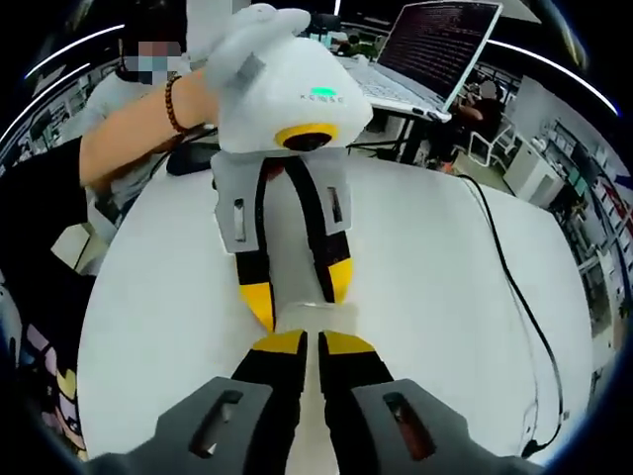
From this vantage point, how far off is point [342, 342] in inches? It's 3.6 inches away.
From this vantage point, how far off is point [443, 369] in inches? It's 5.4 inches away.
From this vantage point, how far off is point [405, 316] in inches? It's 6.7 inches away.
From this vantage point, how far off is point [375, 174] in inches? It's 11.6 inches away.
